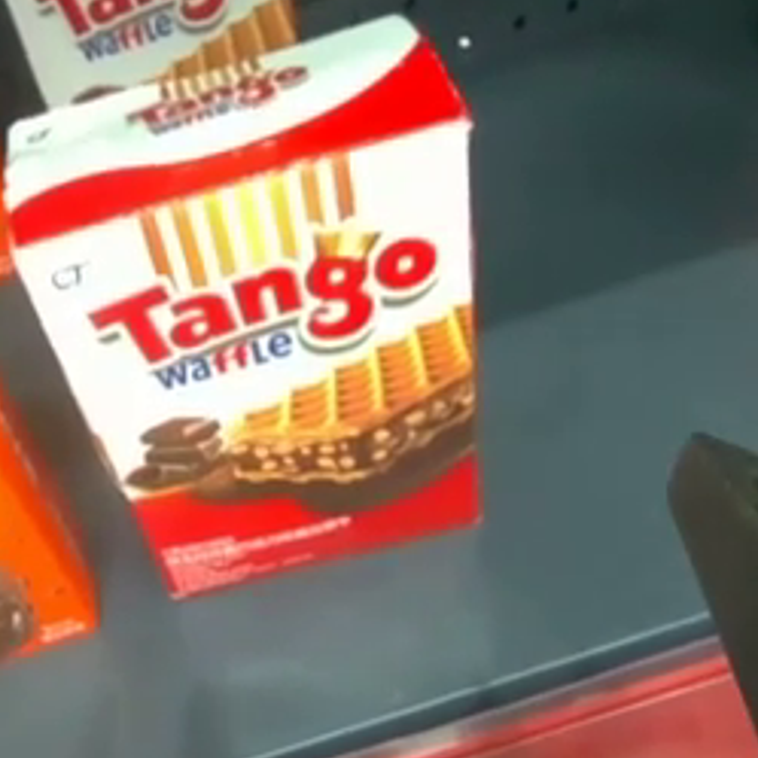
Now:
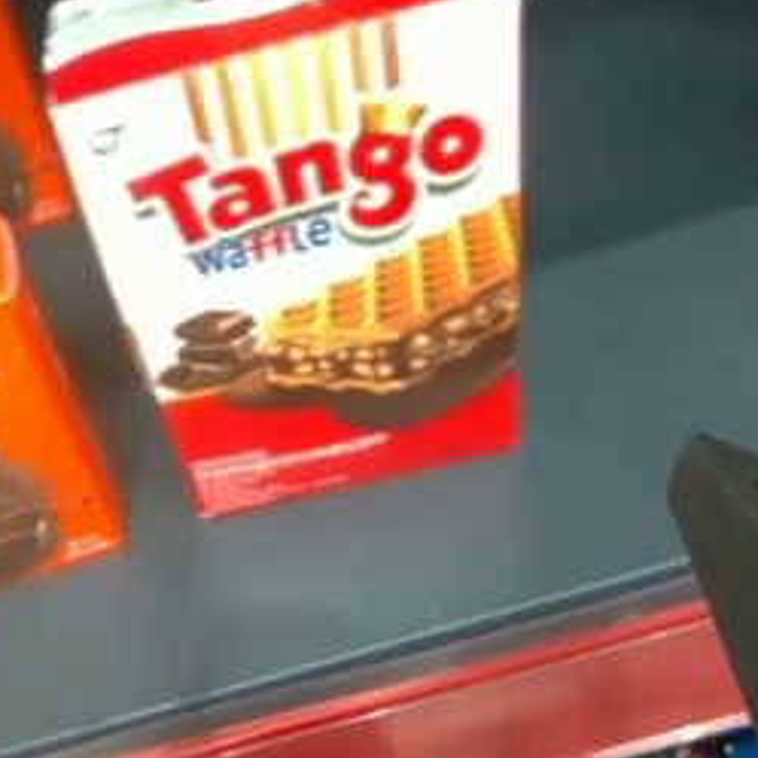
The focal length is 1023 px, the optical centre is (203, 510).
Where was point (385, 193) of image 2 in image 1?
[342, 308]
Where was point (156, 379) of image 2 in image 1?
[125, 480]
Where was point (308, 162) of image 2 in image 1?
[267, 286]
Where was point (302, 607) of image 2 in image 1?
[274, 689]
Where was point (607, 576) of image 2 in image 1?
[566, 655]
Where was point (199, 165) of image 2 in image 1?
[159, 295]
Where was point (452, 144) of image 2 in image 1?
[406, 264]
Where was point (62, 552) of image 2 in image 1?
[37, 637]
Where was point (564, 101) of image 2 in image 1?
[518, 145]
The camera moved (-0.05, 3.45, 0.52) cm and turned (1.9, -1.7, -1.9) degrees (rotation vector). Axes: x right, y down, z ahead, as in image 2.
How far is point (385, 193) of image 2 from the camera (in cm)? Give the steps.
In image 1: (342, 308)
Lens distortion: small
Without the rotation = (342, 308) rotated by (-1.9, 1.7, 1.9) degrees = (378, 347)
Parallax in y = 347 − 193 = 154 px
Pixels from centre = 347 − 510 = -163 px
Depth = (focal length × move down − pixels from centre × move ahead) ÷ parallax = (1023 × 3.45 − (-163) × 0.52) ÷ 154 = (3529.35 − (-84.76)) ÷ 154 = 3614.11 ÷ 154 = 23.5 cm
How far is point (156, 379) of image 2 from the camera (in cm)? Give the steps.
In image 1: (125, 480)
Lens distortion: small
Without the rotation = (125, 480) rotated by (-1.9, 1.7, 1.9) degrees = (156, 512)
Parallax in y = 512 − 379 = 133 px
Pixels from centre = 512 − 510 = 2 px
Depth = (focal length × move down − pixels from centre × move ahead) ÷ parallax = (1023 × 3.45 − 2 × 0.52) ÷ 133 = (3529.35 − 1.04) ÷ 133 = 3528.31 ÷ 133 = 26.5 cm
